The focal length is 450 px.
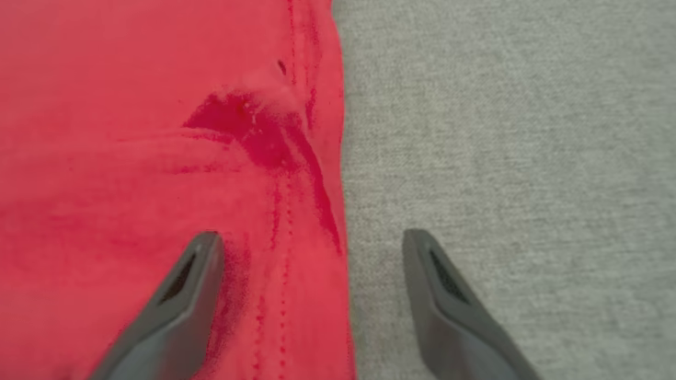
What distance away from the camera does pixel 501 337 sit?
3.07 inches

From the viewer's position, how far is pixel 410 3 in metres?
0.180

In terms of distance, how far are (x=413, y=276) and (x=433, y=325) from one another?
0.050ft

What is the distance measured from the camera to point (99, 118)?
0.138 meters

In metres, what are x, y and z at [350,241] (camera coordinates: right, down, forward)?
(0.003, 0.013, 0.113)

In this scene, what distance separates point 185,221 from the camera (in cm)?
11.3

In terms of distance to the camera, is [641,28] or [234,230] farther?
[641,28]

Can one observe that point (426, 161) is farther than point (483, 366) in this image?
Yes

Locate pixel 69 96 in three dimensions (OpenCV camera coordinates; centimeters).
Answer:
(-8.9, -3.1, 14.4)

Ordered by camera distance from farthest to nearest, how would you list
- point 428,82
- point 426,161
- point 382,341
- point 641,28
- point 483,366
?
1. point 641,28
2. point 428,82
3. point 426,161
4. point 382,341
5. point 483,366

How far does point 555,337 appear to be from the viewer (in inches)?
3.92

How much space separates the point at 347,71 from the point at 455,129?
0.136 ft

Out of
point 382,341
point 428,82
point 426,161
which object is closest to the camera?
point 382,341

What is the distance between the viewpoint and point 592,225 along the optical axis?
0.382 feet

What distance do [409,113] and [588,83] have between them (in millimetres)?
58

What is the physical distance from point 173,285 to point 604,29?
16.7cm

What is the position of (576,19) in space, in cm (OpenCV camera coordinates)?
(8.5, -6.1, 17.2)

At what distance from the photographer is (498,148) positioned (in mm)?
131

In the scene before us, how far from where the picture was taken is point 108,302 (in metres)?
0.103

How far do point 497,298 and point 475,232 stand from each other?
1.7 centimetres

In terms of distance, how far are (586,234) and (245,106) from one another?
92 millimetres

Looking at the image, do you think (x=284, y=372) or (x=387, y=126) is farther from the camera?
(x=387, y=126)

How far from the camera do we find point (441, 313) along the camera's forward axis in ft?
0.277
